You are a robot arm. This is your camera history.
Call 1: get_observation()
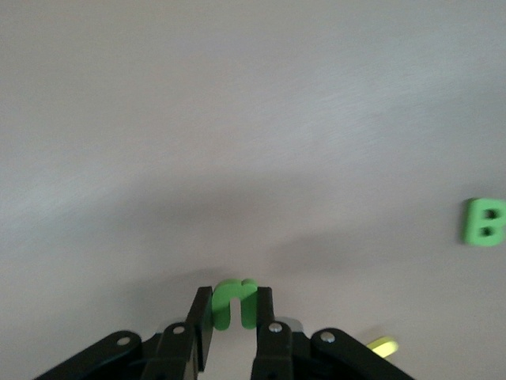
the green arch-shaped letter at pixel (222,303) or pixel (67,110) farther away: pixel (67,110)
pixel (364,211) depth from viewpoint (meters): 0.205
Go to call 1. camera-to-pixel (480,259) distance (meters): 0.206
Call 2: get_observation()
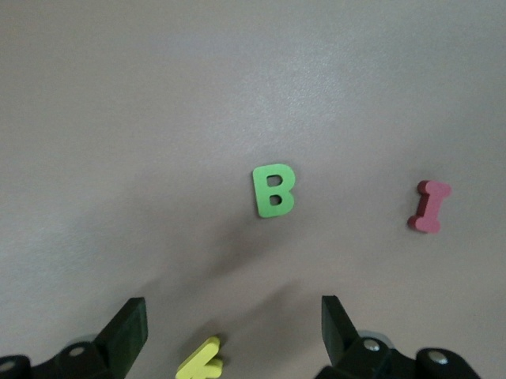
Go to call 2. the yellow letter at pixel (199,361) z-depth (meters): 0.187
